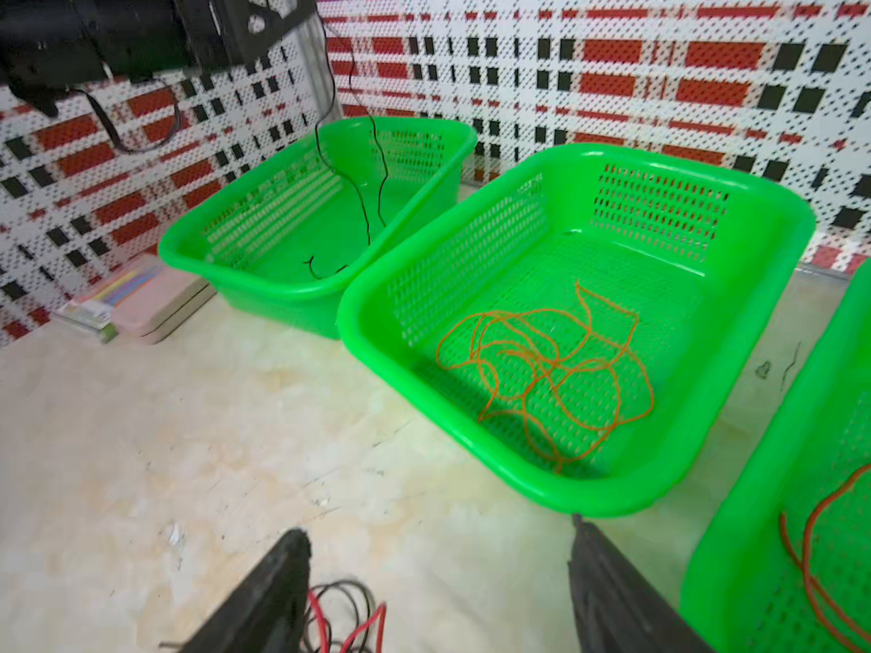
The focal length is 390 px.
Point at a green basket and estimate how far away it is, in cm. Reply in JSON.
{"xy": [683, 238], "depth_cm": 41.8}
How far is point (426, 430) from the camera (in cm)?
33.9
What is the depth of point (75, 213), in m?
0.55
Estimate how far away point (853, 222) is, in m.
0.41
